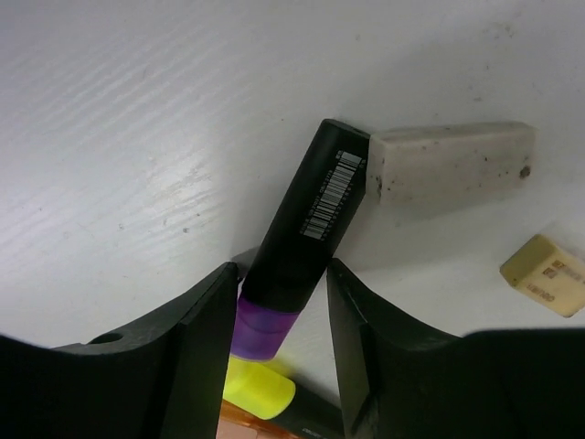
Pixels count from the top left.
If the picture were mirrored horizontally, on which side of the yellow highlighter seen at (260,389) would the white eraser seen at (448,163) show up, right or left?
left
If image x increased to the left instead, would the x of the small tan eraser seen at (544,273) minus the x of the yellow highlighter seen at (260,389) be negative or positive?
negative
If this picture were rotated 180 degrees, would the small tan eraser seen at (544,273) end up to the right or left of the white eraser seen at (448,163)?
left
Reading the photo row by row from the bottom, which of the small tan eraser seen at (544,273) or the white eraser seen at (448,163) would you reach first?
the small tan eraser
